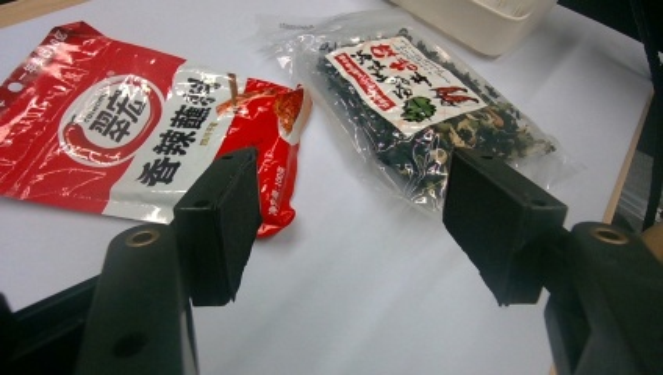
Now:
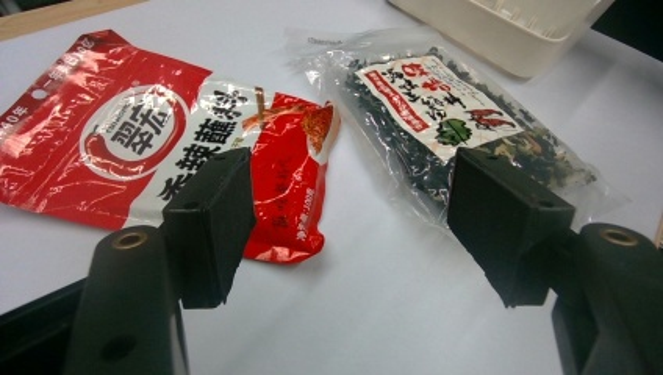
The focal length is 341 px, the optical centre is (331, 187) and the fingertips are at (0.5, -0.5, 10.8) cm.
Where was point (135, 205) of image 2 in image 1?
[115, 189]
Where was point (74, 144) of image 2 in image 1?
[53, 134]
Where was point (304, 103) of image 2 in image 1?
[275, 87]
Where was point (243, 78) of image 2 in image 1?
[216, 65]
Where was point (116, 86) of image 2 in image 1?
[91, 77]
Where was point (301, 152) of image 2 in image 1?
[272, 133]
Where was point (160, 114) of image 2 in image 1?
[136, 103]
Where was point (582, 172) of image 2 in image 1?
[542, 143]
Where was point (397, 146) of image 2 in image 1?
[365, 124]
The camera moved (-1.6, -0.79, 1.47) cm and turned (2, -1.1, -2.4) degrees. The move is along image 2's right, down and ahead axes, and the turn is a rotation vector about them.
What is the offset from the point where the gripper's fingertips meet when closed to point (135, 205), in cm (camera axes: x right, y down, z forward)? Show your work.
Same point in image 1: (115, 189)
Lens distortion: small
Corrected for the turn = (115, 189) rotated by (-2, 1.1, 2.4) degrees = (124, 192)
Disparity in y = 192 - 205 = -13 px
Pixels from centre = 192 - 187 = 5 px
Depth = (focal length · move down - pixels from centre · move ahead) / disparity = (341 · (-0.79) - 5 · 1.47) / (-13) = (-269.39 - 7.35) / (-13) = -276.74 / (-13) = 21.3 cm
Right of the camera = (x - centre x) · depth / focal length = (135 - 331) · 21.3 / 341 = -12.2 cm
Down from the camera = (y - centre y) · depth / focal length = (205 - 187) · 21.3 / 341 = 1.1 cm
From the fingertips = (right, down, depth) - fingertips = (-12.2, 1.1, 21.3) - (0.5, -0.5, 10.8) = (-12.7, 1.6, 10.5) cm
Between the fingers? no
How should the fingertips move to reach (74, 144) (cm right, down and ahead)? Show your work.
Same point in image 1: (53, 134)
Lens distortion: small
Corrected for the turn = (53, 134) rotated by (-2, 1.1, 2.4) degrees = (67, 136)
Disparity in y = 136 - 144 = -8 px, too small to triangulate
Depth by eye ≈ 22.5 cm
Right of the camera ≈ -17.2 cm
Down from the camera ≈ -2.9 cm
From the fingertips = (right, down, depth) - fingertips = (-17.2, -2.9, 22.5) - (0.5, -0.5, 10.8) = (-17.7, -2.4, 11.7) cm
Between the fingers? no
